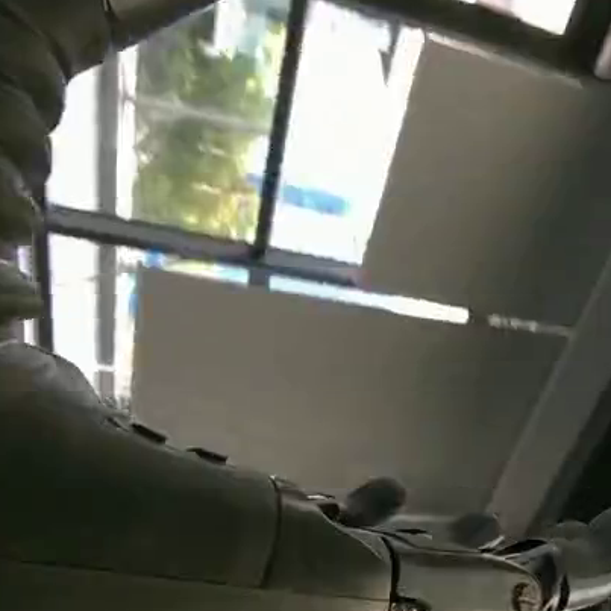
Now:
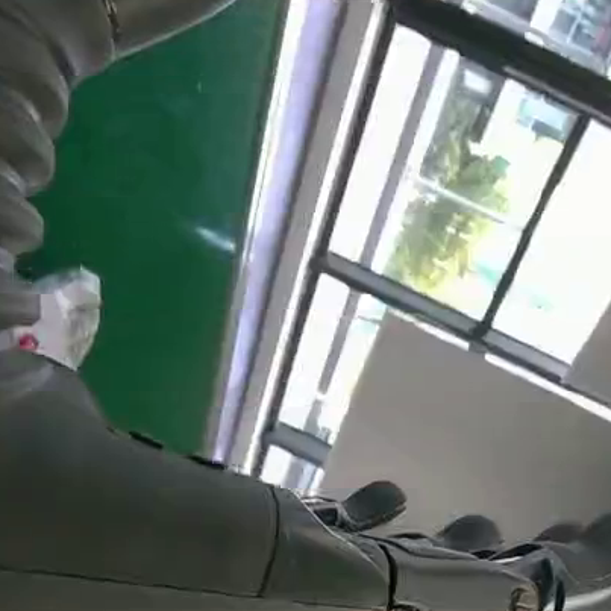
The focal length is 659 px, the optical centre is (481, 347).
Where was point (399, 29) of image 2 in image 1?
out of view
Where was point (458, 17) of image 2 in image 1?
out of view
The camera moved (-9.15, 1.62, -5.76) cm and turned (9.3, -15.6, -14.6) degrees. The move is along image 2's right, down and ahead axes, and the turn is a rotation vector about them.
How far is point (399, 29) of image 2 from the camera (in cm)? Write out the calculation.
Match in image 1: out of view, so can't triangulate
Depth by eye ≈ 252.9 cm
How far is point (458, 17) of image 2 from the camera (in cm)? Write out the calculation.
Match in image 1: out of view, so can't triangulate
Depth by eye ≈ 247.0 cm
